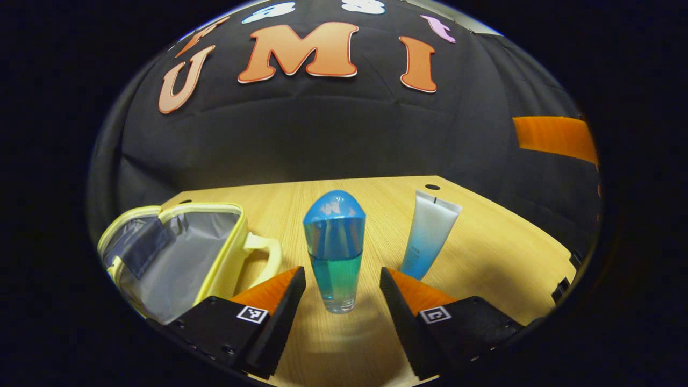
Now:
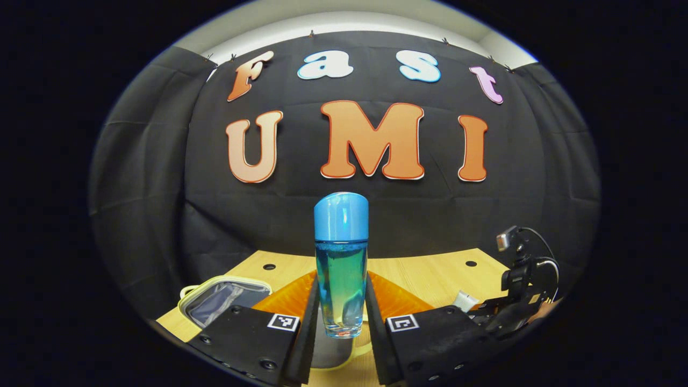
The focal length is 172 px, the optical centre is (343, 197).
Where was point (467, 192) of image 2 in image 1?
[415, 100]
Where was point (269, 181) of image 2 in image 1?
[188, 103]
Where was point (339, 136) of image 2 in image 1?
[263, 48]
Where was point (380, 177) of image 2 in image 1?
[303, 76]
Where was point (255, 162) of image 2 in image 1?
[179, 90]
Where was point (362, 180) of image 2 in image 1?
[282, 81]
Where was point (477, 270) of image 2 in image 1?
[442, 194]
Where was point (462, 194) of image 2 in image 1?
[408, 101]
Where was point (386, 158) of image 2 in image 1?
[311, 58]
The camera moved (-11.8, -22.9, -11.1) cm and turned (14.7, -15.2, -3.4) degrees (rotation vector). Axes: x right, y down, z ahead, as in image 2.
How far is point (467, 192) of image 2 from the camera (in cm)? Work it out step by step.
In image 1: (415, 100)
Lens distortion: too large to triangulate
Depth ≈ 60.4 cm
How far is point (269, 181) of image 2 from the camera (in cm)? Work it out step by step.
In image 1: (188, 103)
Lens distortion: too large to triangulate
Depth ≈ 67.0 cm
